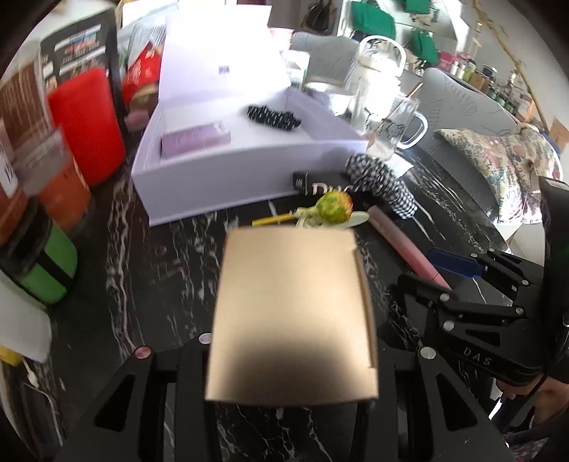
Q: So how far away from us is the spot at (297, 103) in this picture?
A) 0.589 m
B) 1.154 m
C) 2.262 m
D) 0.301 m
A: D) 0.301 m
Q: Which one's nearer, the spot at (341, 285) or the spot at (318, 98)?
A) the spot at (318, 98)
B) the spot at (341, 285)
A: B) the spot at (341, 285)
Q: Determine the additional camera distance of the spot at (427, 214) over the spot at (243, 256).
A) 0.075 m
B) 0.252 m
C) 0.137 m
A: C) 0.137 m
